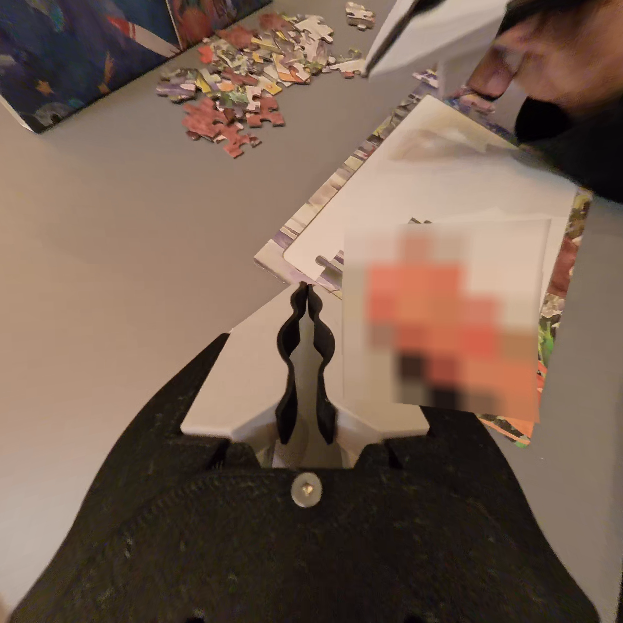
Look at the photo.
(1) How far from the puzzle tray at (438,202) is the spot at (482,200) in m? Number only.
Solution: 0.047
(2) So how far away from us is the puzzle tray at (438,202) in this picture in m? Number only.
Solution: 0.232
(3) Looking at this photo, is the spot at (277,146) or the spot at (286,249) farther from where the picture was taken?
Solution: spot at (277,146)
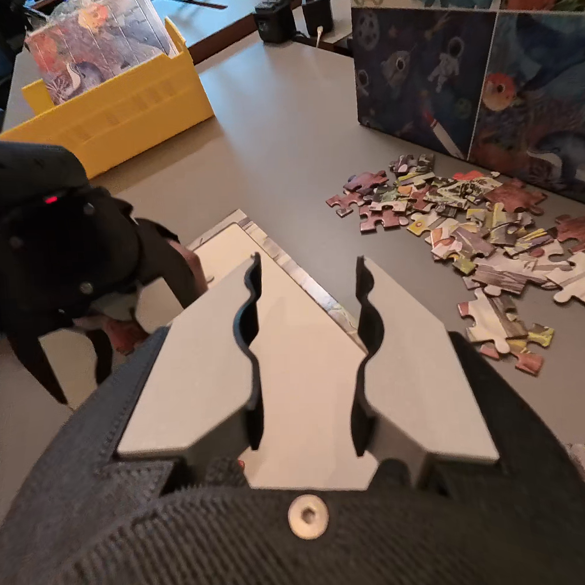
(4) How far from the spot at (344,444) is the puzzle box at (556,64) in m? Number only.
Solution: 0.278
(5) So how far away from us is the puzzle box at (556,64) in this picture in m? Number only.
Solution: 0.204
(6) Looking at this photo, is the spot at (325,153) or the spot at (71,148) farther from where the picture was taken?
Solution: spot at (71,148)
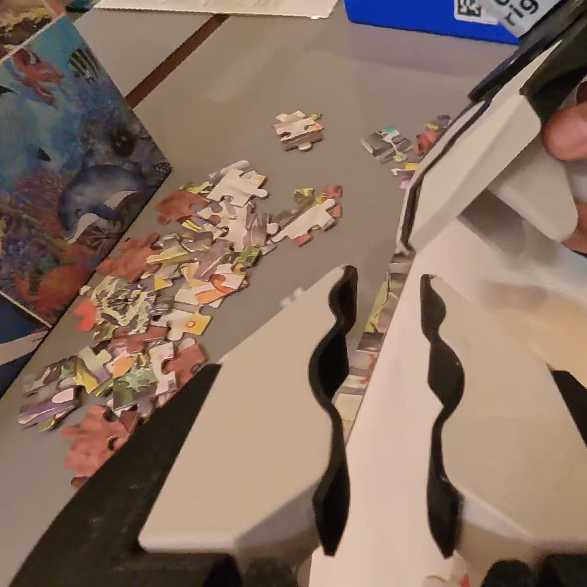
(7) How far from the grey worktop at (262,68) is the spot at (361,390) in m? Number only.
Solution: 0.349
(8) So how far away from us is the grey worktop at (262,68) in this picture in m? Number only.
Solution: 0.468
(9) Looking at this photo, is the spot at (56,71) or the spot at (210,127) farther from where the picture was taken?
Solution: spot at (210,127)
